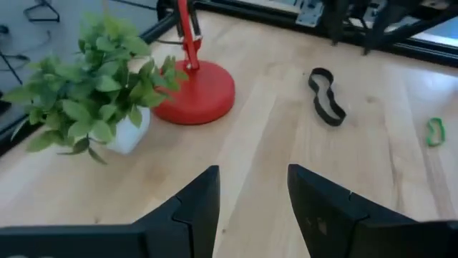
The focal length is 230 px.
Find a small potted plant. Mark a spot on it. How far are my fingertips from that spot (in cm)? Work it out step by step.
Where the fingertips would meet: at (252, 172), depth ~ 11.0 cm
Small potted plant: at (93, 93), depth ~ 21.9 cm
Ahead = object depth - fingertip depth = 21.9 - 11.0 = 10.9 cm
Right of the fingertips ~ -14.1 cm
Down from the fingertips ~ -5.5 cm
Straight-line distance = sqrt(ahead**2 + right**2 + down**2) = sqrt(10.9**2 + (-14.1)**2 + (-5.5)**2) = 18.7 cm
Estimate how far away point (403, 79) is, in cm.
48.0
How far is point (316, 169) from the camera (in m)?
0.315
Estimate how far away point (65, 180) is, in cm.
28.1
